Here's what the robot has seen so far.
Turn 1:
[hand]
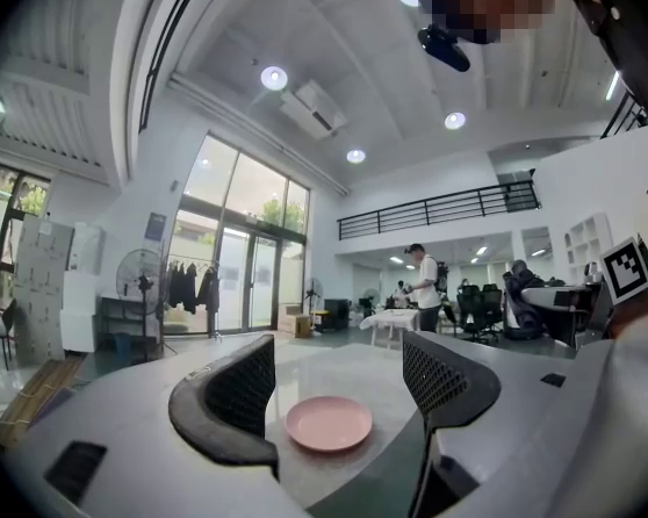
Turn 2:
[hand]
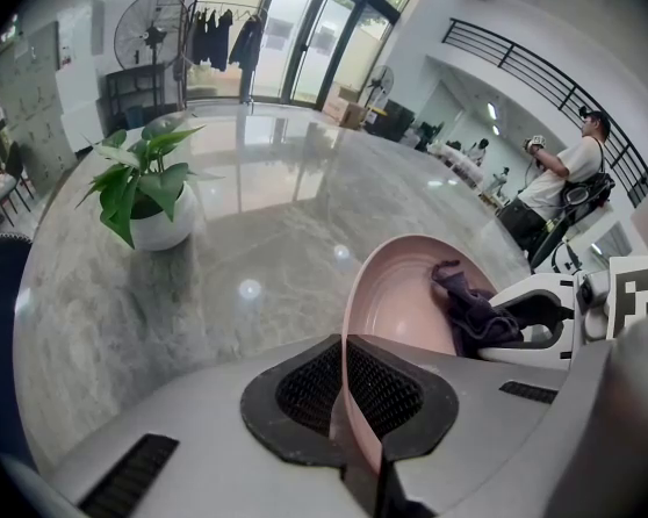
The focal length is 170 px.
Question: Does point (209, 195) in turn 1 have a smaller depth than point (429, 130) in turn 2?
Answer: Yes.

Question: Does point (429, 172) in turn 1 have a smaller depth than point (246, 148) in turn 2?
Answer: No.

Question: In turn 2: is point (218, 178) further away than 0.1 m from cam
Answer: Yes.

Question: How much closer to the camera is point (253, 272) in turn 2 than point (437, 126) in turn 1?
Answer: 3.78 m.

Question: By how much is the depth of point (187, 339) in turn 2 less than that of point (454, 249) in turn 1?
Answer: 4.46 m.

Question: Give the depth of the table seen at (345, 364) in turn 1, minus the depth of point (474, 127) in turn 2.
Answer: -3.17 m.

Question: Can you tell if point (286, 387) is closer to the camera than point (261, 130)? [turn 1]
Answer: Yes.

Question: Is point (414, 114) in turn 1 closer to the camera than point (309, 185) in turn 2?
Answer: No.

